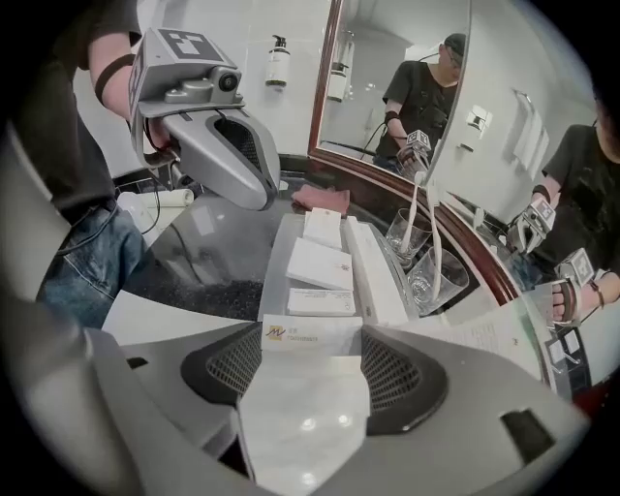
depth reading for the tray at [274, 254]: 19.5 cm
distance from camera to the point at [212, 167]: 7.5 cm
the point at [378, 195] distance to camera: 36.5 cm
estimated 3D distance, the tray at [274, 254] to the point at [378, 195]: 32.9 cm
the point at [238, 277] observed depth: 21.8 cm
